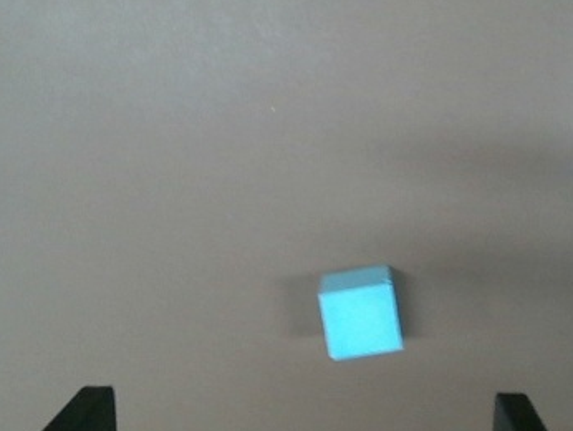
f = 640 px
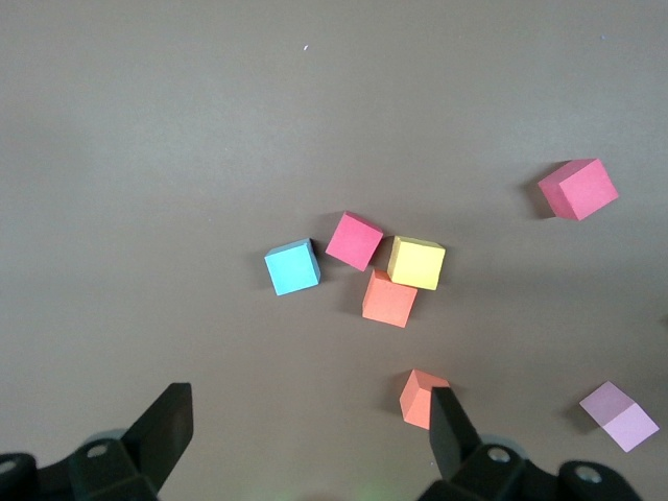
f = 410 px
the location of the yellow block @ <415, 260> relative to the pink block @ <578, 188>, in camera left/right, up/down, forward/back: 21.2cm to the left, 9.6cm down and 2.3cm forward
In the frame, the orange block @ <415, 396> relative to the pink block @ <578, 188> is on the left.
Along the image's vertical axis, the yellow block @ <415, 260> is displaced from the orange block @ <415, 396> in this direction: up.
